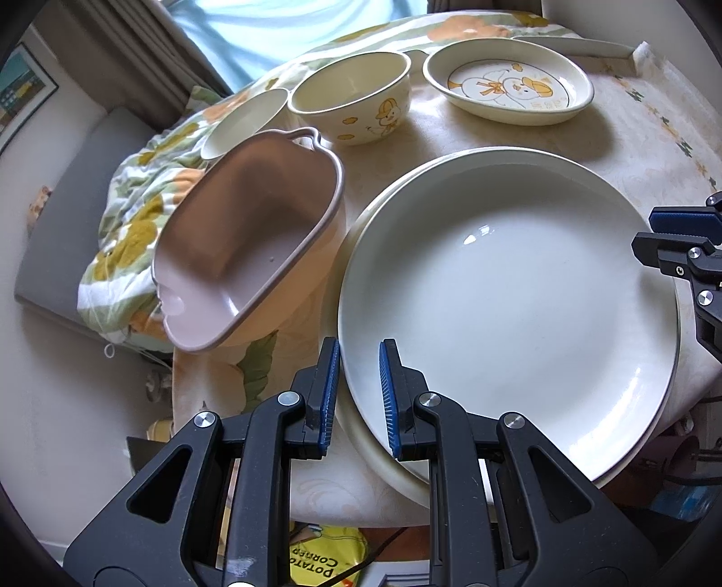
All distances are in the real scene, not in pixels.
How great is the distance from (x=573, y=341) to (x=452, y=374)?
0.066 meters

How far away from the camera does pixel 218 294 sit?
205mm

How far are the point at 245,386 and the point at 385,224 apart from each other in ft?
0.467

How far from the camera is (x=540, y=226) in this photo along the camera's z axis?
0.441 feet

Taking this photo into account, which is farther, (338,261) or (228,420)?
(338,261)

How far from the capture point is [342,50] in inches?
29.41

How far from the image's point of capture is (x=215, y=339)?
11.8cm

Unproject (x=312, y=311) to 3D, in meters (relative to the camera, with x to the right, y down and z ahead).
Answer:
(-0.032, 0.022, 0.178)

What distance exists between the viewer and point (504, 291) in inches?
5.15

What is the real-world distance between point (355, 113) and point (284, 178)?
0.075 m

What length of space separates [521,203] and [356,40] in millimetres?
1034

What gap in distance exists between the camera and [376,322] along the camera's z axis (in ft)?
0.430

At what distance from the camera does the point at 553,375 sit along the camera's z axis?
0.105 m

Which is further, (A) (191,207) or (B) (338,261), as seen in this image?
(A) (191,207)

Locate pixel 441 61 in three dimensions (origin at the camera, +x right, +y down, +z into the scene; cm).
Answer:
(8.6, -23.1, 22.4)

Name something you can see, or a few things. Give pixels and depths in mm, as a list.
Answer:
- small white ribbed bowl [244,122]: 266 mm
- flowered fabric [136,221]: 591 mm
- oval duck plate [509,86]: 209 mm
- cream duck bowl [356,103]: 172 mm
- pink handled dish [244,244]: 226 mm
- large white plate [509,306]: 127 mm

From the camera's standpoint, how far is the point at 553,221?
5.17 inches

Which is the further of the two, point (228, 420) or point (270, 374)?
point (270, 374)
